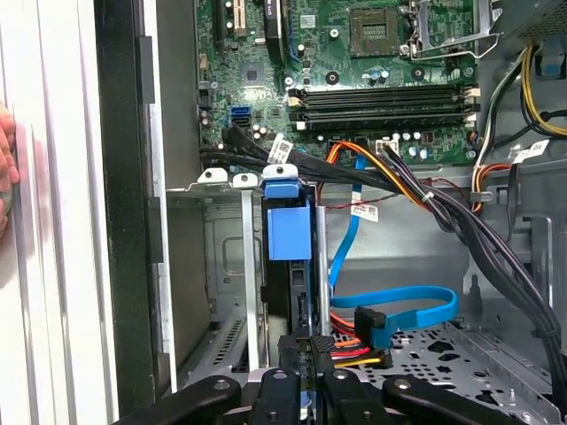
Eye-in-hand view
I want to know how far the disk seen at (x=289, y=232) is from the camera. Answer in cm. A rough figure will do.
approximately 18 cm
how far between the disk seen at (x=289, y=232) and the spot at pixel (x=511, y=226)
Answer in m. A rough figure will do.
approximately 0.17 m
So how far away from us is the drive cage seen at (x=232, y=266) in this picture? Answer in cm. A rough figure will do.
approximately 34 cm
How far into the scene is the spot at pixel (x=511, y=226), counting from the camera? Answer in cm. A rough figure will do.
approximately 24 cm
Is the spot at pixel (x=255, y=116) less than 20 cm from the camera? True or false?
false
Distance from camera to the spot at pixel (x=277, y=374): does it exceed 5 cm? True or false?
true
